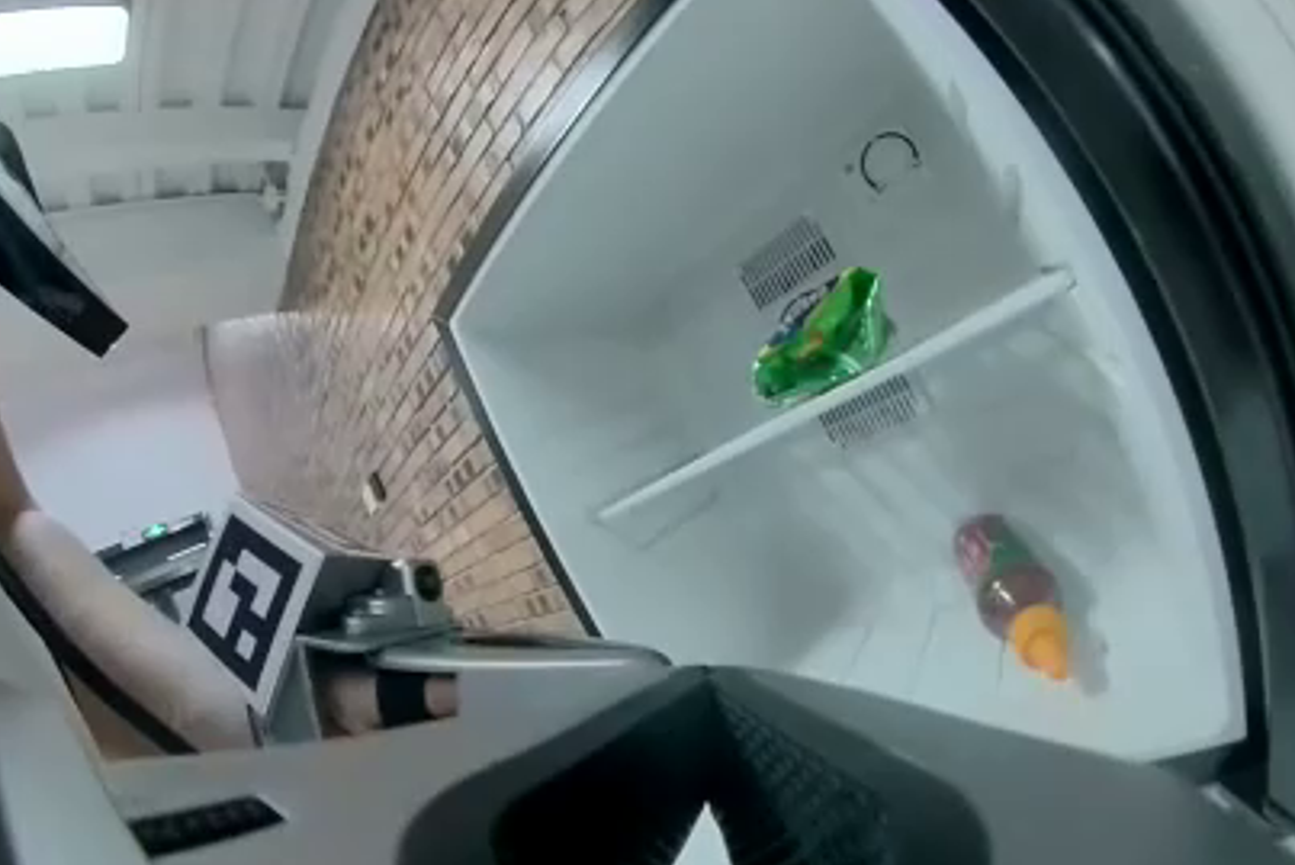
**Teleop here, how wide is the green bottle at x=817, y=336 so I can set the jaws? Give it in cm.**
4 cm.

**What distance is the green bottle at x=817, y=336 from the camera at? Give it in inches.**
10 in.

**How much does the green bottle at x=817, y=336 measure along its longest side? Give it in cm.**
9 cm.

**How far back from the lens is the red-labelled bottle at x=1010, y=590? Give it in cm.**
26 cm.

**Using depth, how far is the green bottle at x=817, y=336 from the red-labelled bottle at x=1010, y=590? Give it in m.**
0.20 m.

